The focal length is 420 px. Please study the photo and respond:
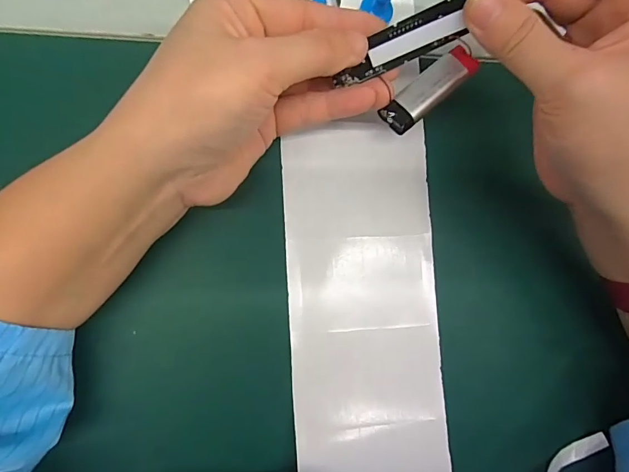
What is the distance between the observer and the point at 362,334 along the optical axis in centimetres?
22.4

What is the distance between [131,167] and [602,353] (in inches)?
10.34

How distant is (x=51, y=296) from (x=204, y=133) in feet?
0.275

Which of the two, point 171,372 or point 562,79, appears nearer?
point 562,79

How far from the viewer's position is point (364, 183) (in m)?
0.231

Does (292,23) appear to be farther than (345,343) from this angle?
No

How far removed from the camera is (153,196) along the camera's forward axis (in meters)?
0.163

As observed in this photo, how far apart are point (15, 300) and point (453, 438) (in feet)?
0.696

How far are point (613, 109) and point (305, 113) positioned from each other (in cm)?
12.1

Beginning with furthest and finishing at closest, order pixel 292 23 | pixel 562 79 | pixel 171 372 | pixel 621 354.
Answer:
pixel 621 354 > pixel 171 372 > pixel 292 23 > pixel 562 79

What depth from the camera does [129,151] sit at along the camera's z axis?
14.8 cm

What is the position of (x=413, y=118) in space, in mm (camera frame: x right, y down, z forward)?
(47, -56, 201)

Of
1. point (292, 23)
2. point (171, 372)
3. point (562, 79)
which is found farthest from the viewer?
point (171, 372)

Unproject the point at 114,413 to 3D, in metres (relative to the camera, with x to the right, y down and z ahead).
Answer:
(-0.099, 0.088, 0.209)

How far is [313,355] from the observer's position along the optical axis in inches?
8.65

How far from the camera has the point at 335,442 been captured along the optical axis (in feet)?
0.702

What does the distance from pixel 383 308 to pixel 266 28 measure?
147mm

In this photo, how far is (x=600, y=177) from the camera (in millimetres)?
162

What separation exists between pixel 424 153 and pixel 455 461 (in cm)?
16.6

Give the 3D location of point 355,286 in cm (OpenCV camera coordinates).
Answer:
(2.2, 2.7, 22.6)

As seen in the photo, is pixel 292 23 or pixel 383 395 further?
pixel 383 395

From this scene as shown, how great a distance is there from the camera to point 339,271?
22.6 cm

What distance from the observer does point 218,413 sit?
0.711 feet
